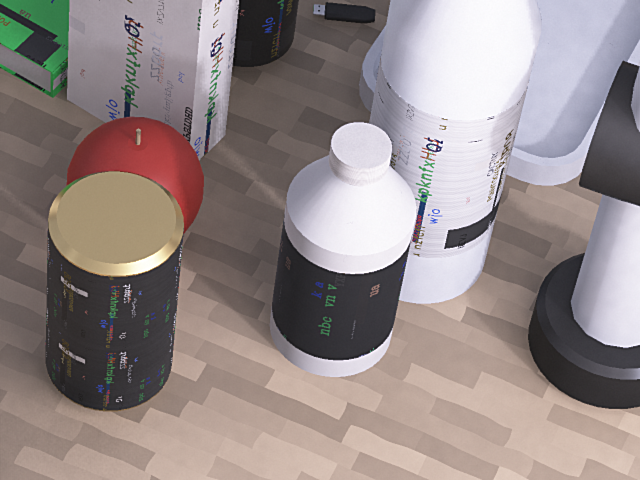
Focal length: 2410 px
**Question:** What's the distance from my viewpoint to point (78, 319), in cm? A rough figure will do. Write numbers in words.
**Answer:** one hundred nineteen centimetres

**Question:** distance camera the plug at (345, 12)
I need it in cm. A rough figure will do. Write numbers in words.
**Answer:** one hundred forty-four centimetres

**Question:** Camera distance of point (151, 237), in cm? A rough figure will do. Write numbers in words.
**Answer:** one hundred seventeen centimetres

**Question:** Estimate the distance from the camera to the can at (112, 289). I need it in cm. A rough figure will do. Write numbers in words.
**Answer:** one hundred sixteen centimetres

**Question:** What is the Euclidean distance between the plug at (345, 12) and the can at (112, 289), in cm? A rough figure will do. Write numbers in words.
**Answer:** thirty-four centimetres

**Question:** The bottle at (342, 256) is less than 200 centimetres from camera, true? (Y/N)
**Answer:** Y

